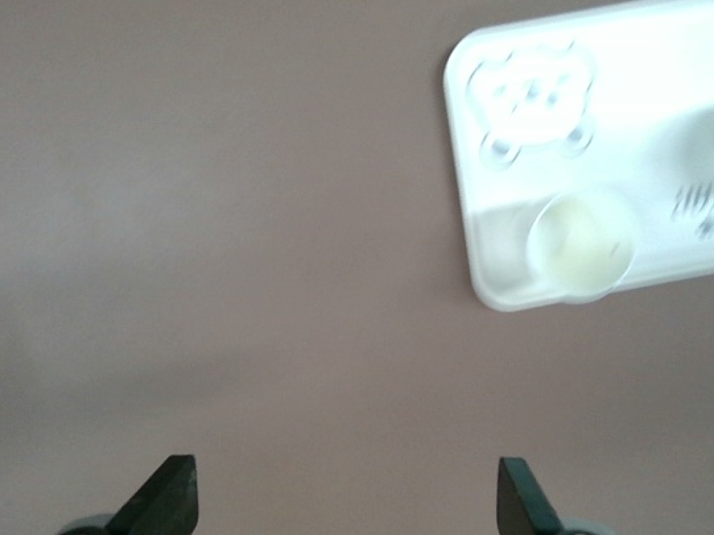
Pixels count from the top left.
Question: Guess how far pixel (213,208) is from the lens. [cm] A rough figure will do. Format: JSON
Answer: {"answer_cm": 43}

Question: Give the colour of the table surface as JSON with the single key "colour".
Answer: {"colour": "brown"}

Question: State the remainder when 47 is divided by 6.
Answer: The remainder is 5

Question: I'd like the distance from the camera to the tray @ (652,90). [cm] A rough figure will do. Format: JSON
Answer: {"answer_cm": 41}

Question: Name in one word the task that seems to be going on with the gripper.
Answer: Manipulation

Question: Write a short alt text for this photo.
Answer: Gripper near a white animal-embossed tray

